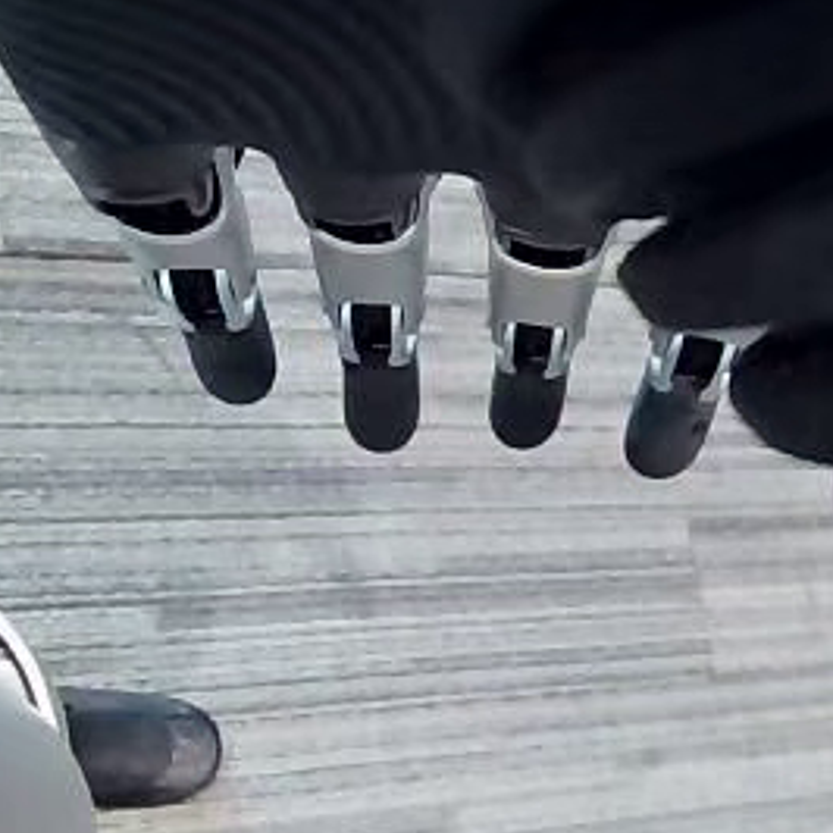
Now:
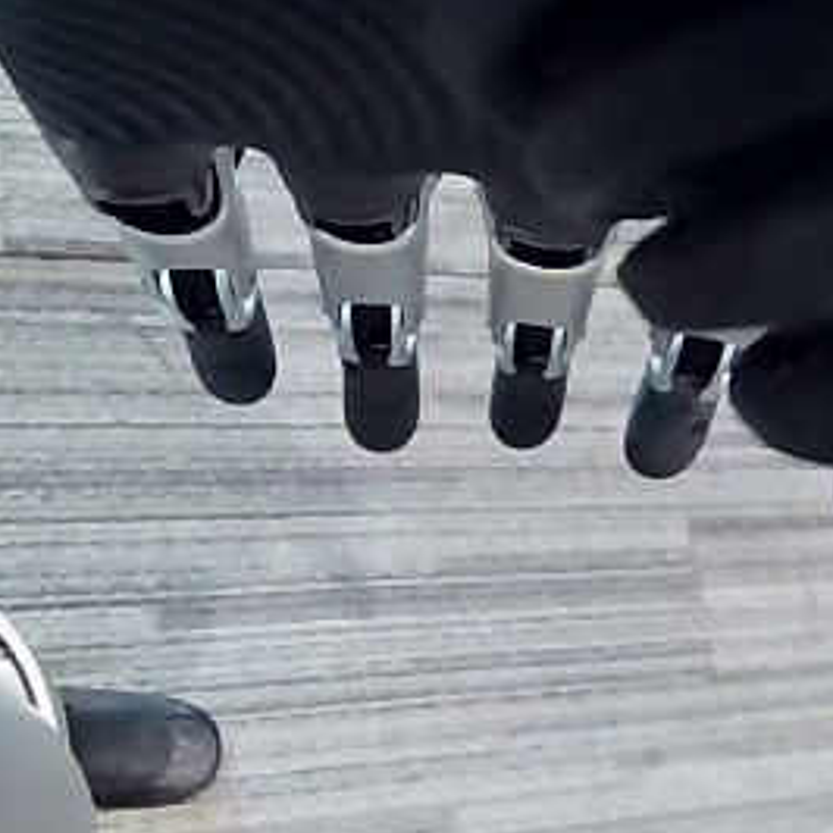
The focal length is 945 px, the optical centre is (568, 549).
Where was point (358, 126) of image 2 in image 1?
on the gripper
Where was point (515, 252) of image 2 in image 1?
on the gripper
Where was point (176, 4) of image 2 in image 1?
on the gripper
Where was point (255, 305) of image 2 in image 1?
on the gripper
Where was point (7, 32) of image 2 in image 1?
on the gripper
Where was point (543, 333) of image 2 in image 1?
on the gripper
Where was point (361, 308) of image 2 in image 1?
on the gripper
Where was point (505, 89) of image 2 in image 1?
on the gripper
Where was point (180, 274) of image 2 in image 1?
on the gripper
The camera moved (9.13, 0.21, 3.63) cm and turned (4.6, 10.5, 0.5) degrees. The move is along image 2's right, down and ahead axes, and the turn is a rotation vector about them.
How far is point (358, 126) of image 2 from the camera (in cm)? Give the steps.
Match in image 1: it moves with the camera, so can't triangulate
Depth by eye ~ 8.3 cm
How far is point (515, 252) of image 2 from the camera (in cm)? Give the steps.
Match in image 1: it moves with the camera, so can't triangulate
Depth by eye ~ 15.1 cm
